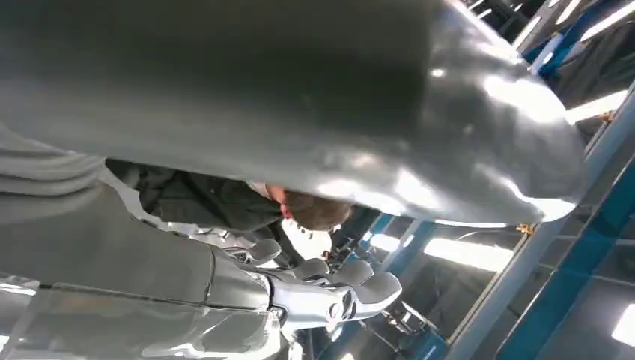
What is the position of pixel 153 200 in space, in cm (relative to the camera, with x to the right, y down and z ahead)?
(-45.5, 5.0, 89.0)

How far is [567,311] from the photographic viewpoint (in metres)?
1.98

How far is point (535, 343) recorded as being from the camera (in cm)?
191.7

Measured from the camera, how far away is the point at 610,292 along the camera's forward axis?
6.207ft

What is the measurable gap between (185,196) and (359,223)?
4896 mm

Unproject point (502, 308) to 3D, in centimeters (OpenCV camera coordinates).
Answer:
(130.0, 88.9, 226.6)

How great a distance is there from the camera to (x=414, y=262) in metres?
4.06

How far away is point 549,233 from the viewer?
234.9 cm

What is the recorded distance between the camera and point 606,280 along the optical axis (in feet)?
6.39

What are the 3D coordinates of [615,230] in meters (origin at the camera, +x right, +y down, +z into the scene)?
(1.933, 0.311, 2.081)

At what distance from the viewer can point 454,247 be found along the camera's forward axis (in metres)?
3.18

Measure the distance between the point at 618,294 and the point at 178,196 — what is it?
240.9 centimetres

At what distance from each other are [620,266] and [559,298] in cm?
41.2

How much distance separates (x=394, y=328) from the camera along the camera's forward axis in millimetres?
2189

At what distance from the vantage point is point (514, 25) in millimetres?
5707
